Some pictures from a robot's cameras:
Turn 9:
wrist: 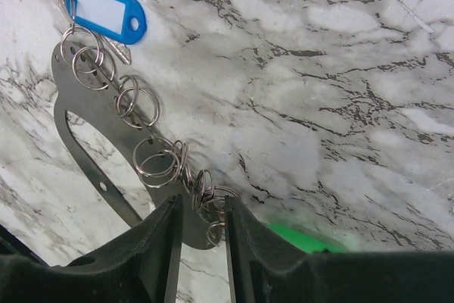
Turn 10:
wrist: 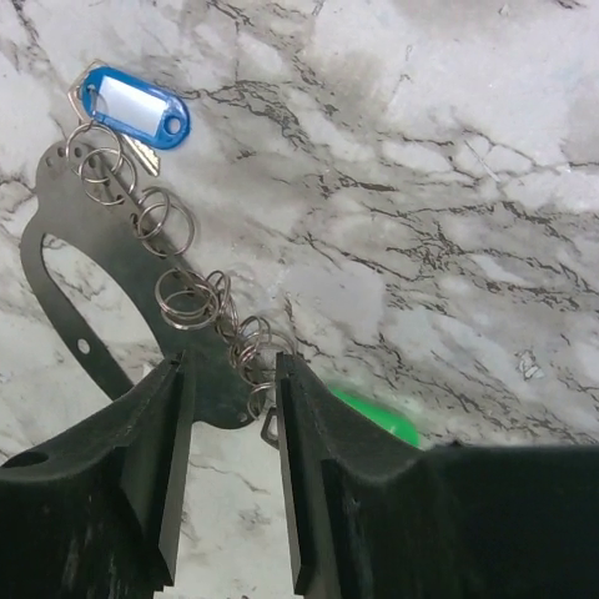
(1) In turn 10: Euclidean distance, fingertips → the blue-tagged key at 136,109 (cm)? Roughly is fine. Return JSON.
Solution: {"value_cm": 12}
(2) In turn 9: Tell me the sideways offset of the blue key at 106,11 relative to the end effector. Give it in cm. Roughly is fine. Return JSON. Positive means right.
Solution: {"right_cm": -5}
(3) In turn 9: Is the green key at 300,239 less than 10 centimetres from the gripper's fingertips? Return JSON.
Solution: {"value": true}
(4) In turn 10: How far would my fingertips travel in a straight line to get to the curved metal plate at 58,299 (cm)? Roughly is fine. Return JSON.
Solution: {"value_cm": 13}
